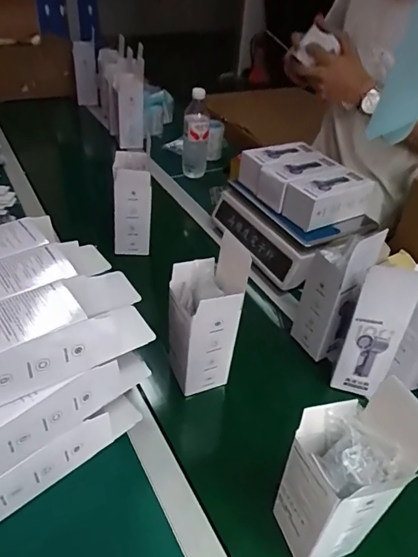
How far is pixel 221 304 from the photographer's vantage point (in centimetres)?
55.1

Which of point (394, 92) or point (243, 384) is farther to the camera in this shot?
point (243, 384)

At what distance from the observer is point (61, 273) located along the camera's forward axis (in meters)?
0.529

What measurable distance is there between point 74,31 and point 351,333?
4.288ft

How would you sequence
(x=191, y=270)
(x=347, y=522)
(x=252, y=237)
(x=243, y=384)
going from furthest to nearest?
(x=243, y=384) → (x=252, y=237) → (x=191, y=270) → (x=347, y=522)

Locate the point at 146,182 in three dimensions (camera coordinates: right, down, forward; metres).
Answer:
(-0.116, -0.179, 0.813)

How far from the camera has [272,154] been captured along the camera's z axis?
90.2 cm

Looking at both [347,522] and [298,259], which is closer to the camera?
[347,522]

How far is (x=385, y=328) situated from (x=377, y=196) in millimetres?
490

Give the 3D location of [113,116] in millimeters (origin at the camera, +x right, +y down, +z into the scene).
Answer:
(-288, -490, 1328)

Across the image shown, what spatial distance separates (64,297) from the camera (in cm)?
50.2

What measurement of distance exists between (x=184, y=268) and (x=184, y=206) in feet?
2.353

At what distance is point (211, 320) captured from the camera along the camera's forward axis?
0.565m

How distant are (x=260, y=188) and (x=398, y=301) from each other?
40.6 centimetres

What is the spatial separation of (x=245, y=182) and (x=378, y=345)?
455mm

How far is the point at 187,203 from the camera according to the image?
1293mm

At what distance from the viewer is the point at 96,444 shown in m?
0.568

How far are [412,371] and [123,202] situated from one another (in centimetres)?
57.0

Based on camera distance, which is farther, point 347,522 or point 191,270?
point 191,270

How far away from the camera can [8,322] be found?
1.510 ft

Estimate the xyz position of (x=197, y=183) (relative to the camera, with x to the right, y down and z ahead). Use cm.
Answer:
(-3.4, -27.2, 126.1)

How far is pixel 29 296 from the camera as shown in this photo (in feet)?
1.619

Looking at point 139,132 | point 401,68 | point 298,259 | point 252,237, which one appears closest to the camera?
point 401,68
